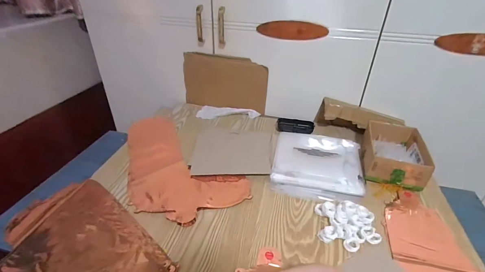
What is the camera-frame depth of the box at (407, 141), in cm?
66.0
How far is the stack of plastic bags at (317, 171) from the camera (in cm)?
65.7
